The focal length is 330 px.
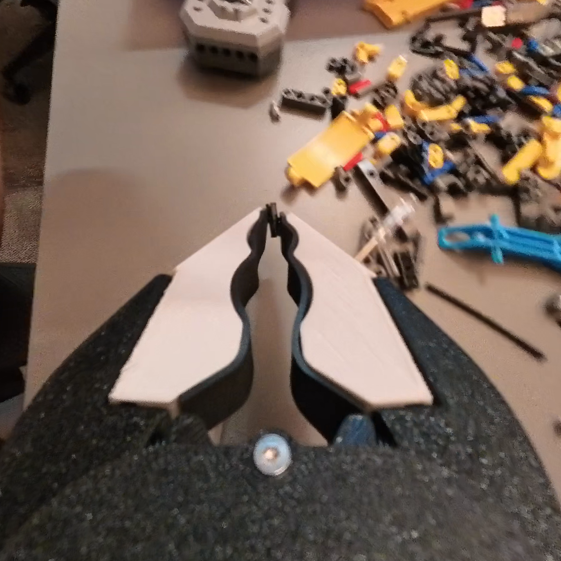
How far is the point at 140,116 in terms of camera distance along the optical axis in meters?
0.20

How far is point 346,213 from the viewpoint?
7.42 inches

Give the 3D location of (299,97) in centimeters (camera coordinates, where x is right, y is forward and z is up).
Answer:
(1.3, 20.1, 11.9)

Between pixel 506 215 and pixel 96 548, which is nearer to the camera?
pixel 96 548

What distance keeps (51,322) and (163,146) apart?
11.4cm

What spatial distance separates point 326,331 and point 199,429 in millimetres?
35

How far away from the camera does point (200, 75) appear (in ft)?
0.68

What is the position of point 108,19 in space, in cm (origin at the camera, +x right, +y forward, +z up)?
(-12.3, 21.5, 18.7)

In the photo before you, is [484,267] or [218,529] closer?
[218,529]

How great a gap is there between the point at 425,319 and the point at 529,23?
0.895 feet

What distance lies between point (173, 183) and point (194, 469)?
0.549ft

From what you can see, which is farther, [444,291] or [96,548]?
[444,291]

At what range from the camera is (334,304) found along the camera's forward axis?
0.286 ft

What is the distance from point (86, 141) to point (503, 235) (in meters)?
0.24

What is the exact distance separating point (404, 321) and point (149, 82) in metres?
0.22

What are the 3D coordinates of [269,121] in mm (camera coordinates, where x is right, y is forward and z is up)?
(-7, 201, 103)

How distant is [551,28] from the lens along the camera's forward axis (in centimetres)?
22.8

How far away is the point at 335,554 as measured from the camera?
46 millimetres

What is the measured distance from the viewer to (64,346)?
16.5 cm

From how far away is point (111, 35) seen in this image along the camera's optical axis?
0.21 m

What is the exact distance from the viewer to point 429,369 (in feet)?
0.24
